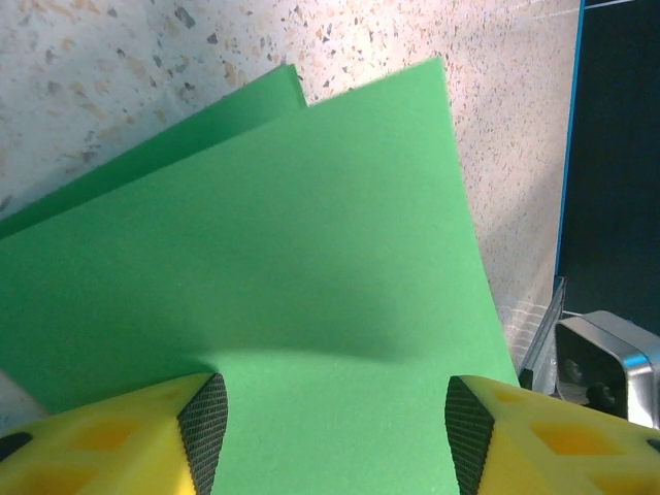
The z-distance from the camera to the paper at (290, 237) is 10 cm.
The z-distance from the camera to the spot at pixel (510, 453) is 6 cm.
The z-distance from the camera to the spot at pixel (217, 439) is 9 cm.
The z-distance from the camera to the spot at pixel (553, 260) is 52 cm.
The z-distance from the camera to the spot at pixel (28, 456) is 6 cm.
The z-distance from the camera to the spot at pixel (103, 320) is 8 cm.
